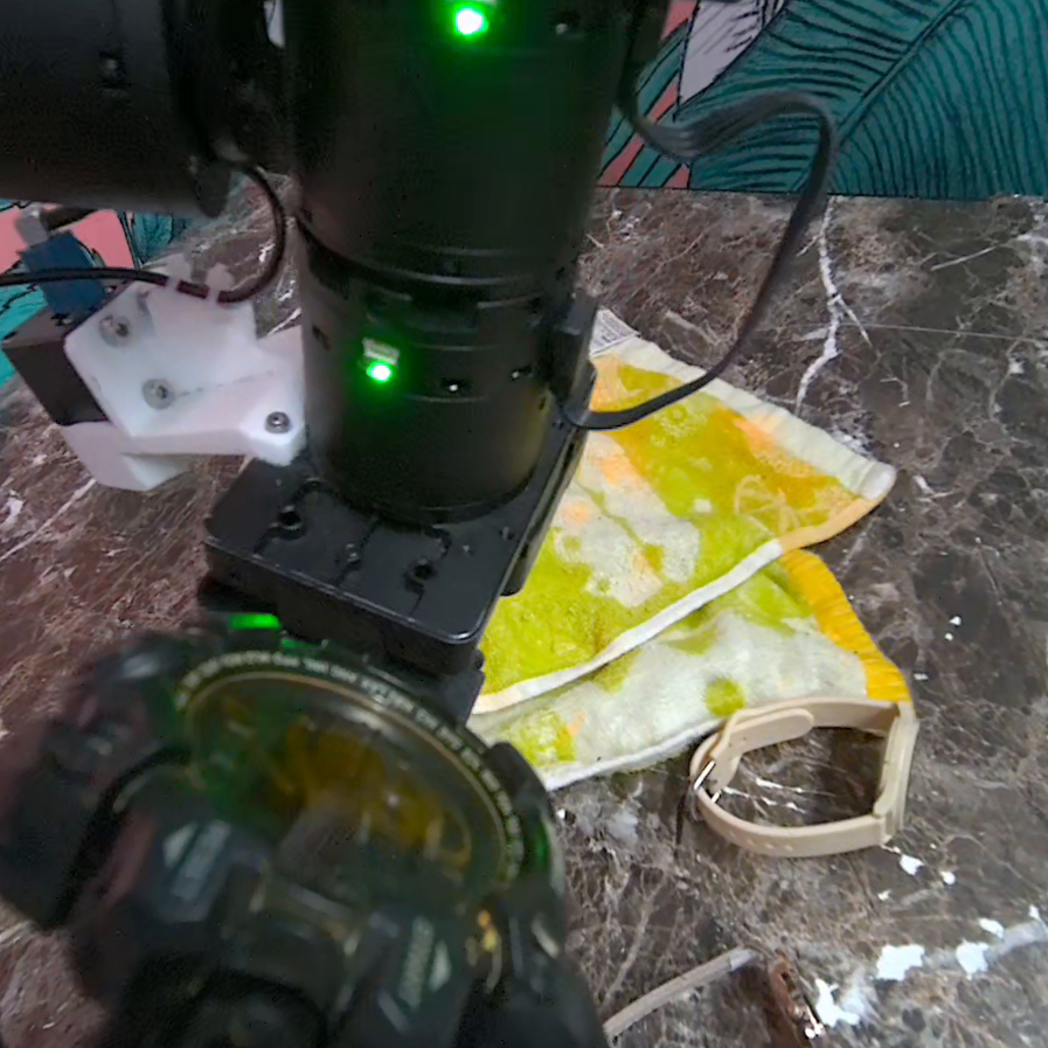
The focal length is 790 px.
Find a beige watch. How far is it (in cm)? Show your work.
Position in the image: (784, 721)
Edge pixels: (803, 699), (803, 855)
Apparent size = 855 - 699 = 156 px
Physical size ~ 5.0 cm
Depth = focal length * physical size / apparent size = 790 * 5.0 / 156 = 25.3 cm
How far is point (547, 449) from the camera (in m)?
0.177
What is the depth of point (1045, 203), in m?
0.468
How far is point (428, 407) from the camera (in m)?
0.140
